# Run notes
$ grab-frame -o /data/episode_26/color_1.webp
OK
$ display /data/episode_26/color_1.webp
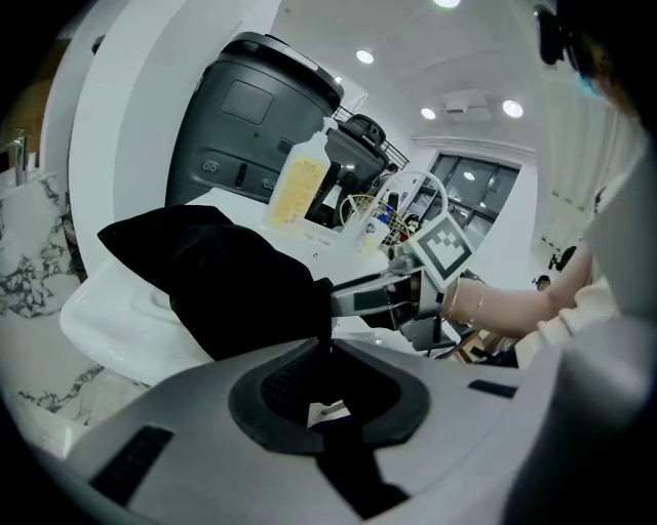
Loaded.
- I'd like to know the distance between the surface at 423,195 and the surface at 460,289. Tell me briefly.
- Just about 665.6 cm.
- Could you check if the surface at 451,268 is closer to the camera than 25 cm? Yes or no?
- yes
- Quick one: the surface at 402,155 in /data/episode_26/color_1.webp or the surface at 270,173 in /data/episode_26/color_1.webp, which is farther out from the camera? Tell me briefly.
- The surface at 402,155 in /data/episode_26/color_1.webp, it's more distant.
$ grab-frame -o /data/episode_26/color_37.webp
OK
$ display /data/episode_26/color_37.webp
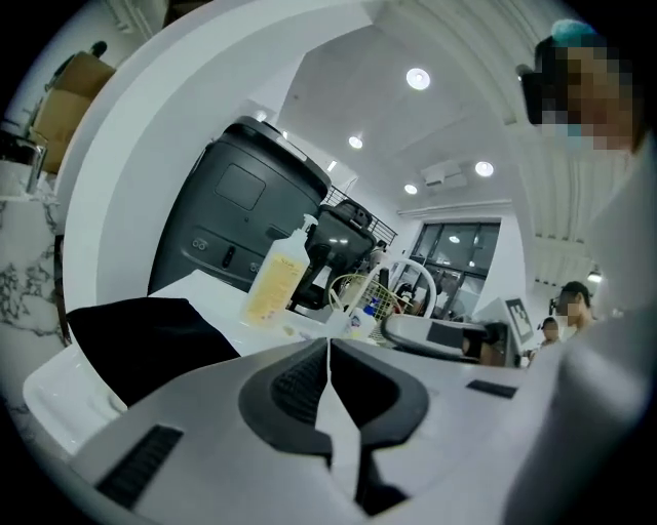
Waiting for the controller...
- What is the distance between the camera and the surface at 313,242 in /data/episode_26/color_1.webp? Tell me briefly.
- About 47.8 cm.
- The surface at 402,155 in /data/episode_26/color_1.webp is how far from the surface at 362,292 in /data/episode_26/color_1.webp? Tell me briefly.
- approx 820.8 cm
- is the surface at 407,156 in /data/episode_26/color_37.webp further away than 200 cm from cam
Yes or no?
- yes
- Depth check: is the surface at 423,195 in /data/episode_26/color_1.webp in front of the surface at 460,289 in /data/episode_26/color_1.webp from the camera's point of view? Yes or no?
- no
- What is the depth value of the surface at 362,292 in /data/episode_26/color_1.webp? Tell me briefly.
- Approximately 16.2 cm.
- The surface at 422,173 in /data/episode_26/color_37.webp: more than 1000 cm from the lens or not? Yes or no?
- no
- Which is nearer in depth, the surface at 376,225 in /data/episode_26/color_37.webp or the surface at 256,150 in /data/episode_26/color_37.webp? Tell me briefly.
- That's the surface at 256,150 in /data/episode_26/color_37.webp.
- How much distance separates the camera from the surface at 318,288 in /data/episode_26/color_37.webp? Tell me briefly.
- Around 110.4 cm.
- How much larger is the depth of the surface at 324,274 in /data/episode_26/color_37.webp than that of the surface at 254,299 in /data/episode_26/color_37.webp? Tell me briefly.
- It's 77.2 cm farther away.
